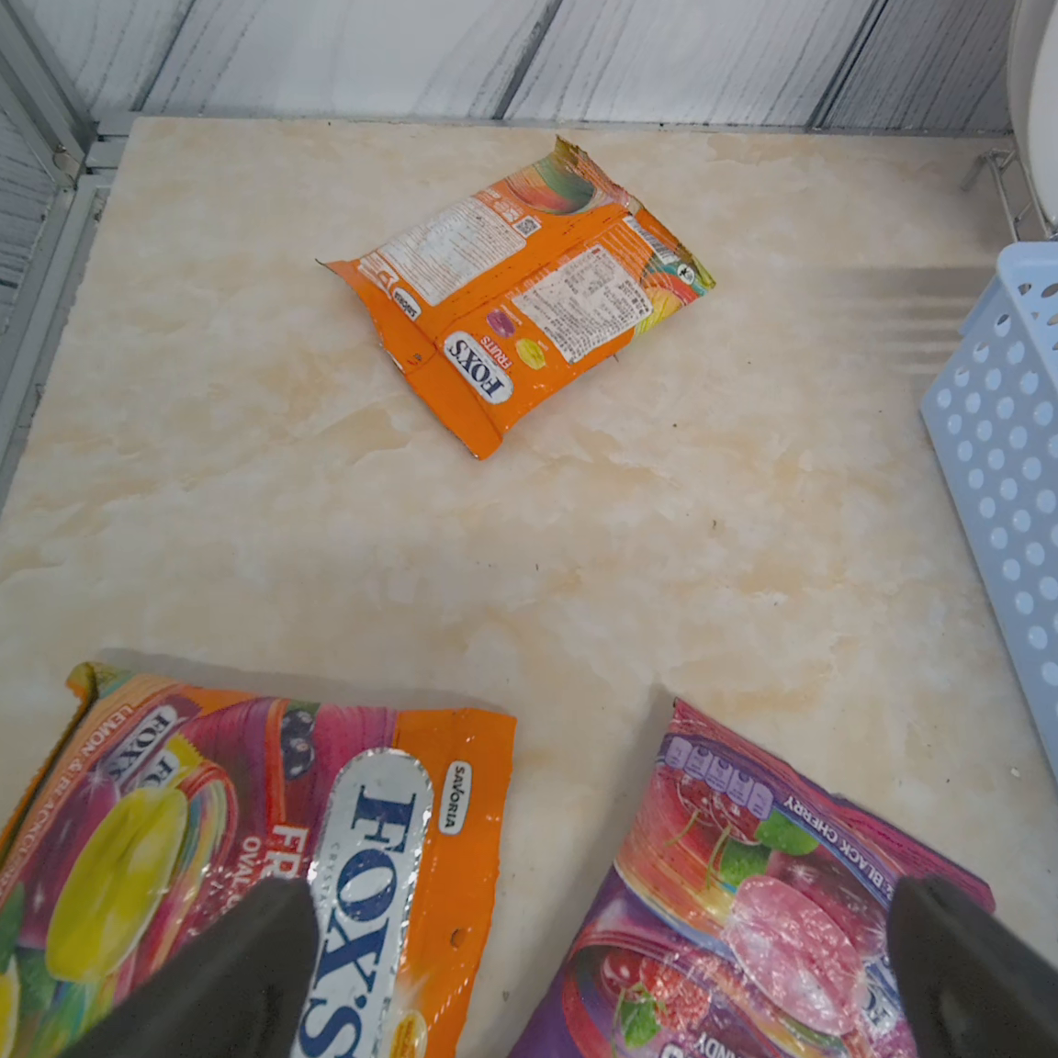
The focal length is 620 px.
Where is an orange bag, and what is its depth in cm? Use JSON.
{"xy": [522, 287], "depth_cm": 31.0}
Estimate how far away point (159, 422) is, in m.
0.28
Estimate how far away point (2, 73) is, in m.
0.33
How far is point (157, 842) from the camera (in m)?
0.19
